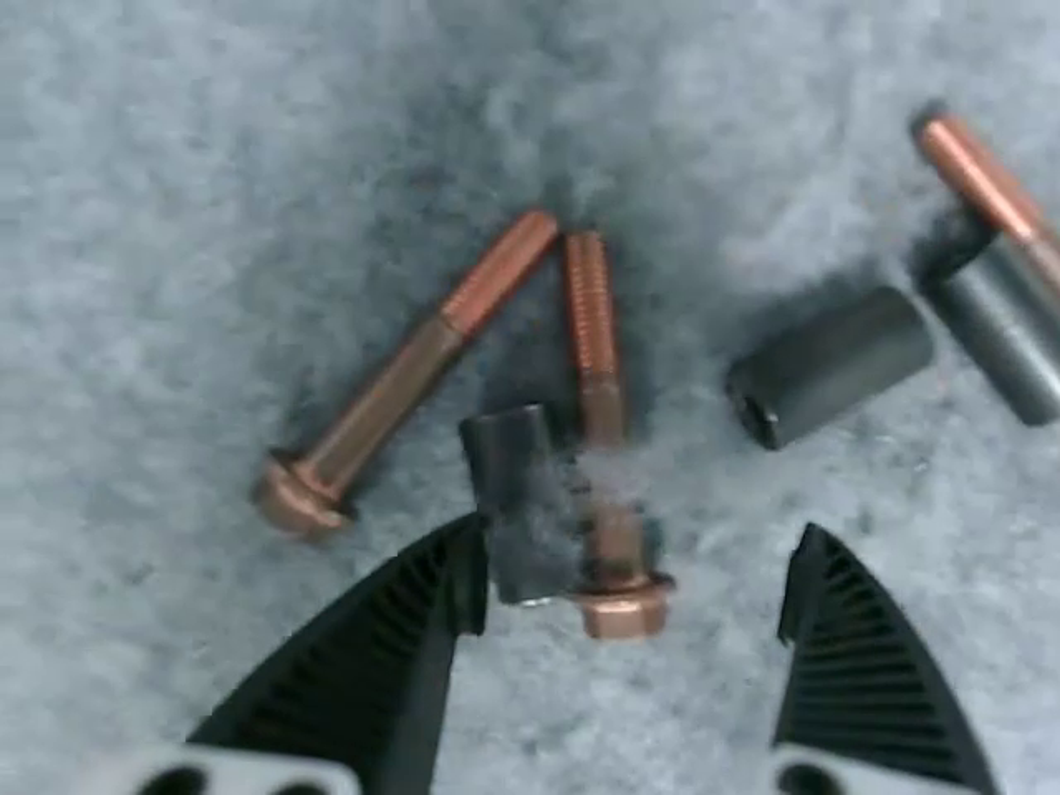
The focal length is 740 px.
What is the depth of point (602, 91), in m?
0.148
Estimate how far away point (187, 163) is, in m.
0.145
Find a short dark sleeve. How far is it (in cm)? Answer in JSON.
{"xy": [517, 499], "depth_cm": 13.5}
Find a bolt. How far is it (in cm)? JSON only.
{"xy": [592, 355], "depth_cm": 14.1}
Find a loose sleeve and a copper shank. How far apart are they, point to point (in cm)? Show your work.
Loose sleeve: pixel (828, 366), depth: about 13.7 cm
Copper shank: pixel (969, 166), depth: about 14.5 cm
Offset in the image plane: about 5.0 cm
Depth offset = 14.5 - 13.7 = 0.8 cm
Distance = sqrt(offset in the image plane^2 + depth offset^2) = sqrt(5.0^2 + 0.8^2) = 5.1 cm
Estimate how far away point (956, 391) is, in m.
0.151
